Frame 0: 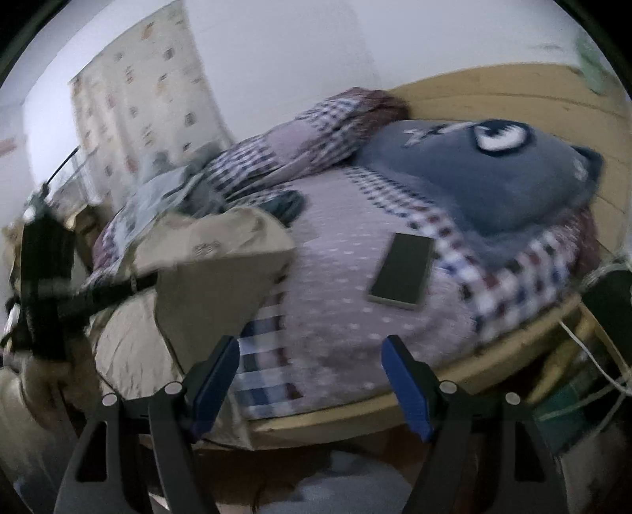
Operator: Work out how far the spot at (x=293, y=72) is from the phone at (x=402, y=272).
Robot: ~1.514 metres
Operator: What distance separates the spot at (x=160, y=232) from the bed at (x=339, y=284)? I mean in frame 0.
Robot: ~0.652 metres
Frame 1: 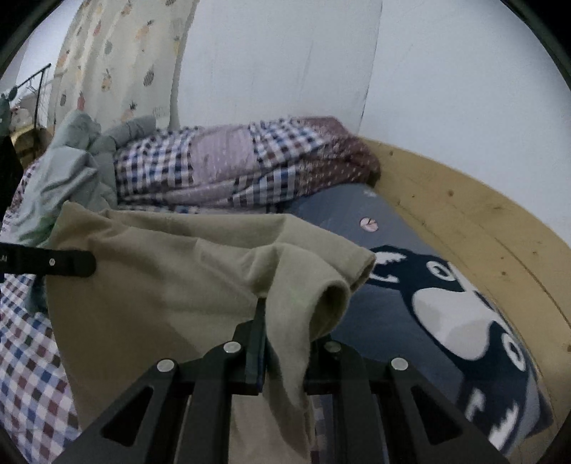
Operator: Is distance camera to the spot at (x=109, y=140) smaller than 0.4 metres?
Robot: no
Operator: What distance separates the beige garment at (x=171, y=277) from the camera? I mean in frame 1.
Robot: ~0.140 metres
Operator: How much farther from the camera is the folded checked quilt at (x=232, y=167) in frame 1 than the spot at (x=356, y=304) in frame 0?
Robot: 0.372 metres
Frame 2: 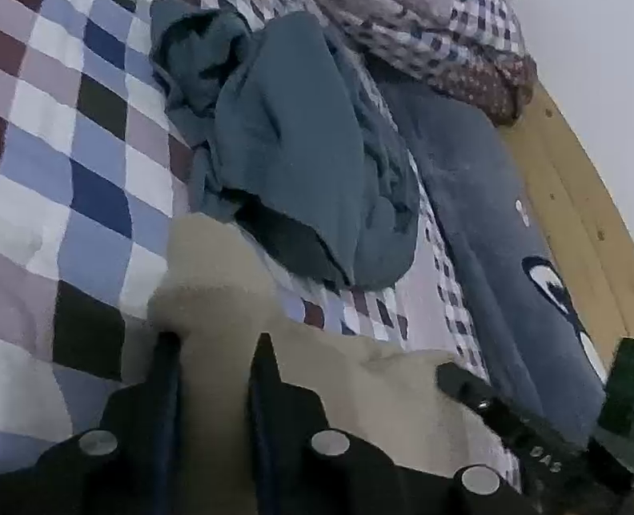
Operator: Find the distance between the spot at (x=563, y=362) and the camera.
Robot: ~0.674 metres
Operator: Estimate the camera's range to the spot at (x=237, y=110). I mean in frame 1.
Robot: ~1.007 metres
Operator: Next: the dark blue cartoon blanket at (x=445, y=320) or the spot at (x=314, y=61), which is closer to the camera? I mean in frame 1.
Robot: the dark blue cartoon blanket at (x=445, y=320)
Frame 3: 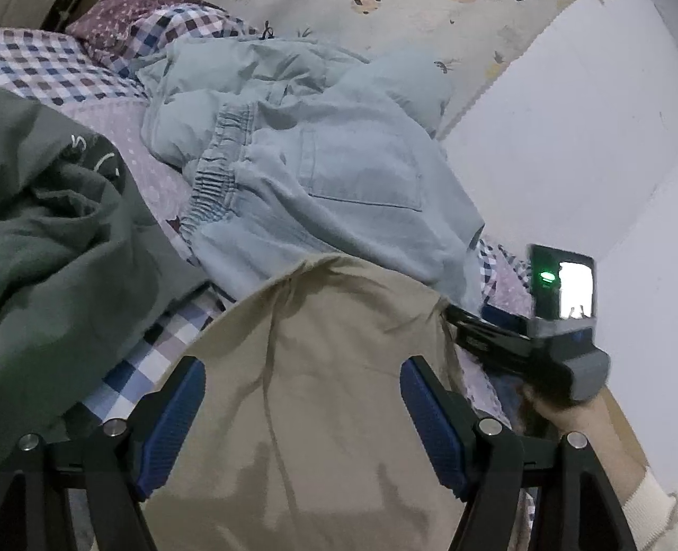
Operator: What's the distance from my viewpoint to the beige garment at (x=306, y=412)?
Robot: ~0.255 metres
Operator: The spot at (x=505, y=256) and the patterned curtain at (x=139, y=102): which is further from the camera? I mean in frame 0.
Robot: the patterned curtain at (x=139, y=102)
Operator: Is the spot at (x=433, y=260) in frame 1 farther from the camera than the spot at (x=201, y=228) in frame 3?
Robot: yes
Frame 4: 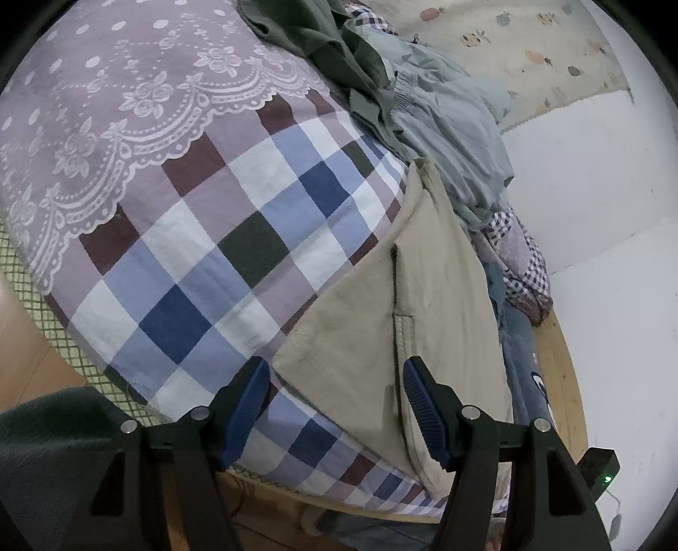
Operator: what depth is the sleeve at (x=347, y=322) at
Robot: ~0.137 metres
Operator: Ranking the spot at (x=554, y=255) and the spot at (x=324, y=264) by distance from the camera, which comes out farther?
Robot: the spot at (x=554, y=255)
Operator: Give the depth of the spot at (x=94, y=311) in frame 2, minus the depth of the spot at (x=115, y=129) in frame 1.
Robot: -0.464 metres
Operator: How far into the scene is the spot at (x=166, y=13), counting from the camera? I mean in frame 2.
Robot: ~0.219 metres
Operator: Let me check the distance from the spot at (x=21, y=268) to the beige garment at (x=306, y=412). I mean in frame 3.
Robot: ~0.232 metres
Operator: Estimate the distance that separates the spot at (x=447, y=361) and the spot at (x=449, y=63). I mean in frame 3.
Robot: ~1.103 metres
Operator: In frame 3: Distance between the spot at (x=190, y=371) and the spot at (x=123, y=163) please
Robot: ~0.256 metres
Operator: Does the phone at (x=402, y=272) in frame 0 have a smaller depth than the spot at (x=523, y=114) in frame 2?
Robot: yes
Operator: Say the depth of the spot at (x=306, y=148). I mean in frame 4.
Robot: ~0.121 metres
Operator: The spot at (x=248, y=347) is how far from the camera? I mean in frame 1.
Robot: ~0.082 metres
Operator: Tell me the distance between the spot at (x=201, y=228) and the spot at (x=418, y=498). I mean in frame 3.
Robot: ~0.340 metres
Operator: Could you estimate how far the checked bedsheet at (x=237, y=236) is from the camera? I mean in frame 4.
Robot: ~0.104 metres
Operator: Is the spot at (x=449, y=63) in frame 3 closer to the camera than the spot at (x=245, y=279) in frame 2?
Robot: no
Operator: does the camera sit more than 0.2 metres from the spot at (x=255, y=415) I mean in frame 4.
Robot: no
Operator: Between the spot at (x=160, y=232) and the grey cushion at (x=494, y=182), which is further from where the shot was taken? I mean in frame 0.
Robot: the spot at (x=160, y=232)
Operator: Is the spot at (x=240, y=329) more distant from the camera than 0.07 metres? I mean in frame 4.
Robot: yes
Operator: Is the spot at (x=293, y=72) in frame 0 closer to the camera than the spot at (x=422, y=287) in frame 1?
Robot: no
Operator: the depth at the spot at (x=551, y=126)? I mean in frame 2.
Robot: ~1.172 metres
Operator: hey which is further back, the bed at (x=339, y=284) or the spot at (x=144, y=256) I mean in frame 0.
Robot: the spot at (x=144, y=256)
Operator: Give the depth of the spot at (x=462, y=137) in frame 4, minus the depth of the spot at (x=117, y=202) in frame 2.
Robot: 0.304 metres
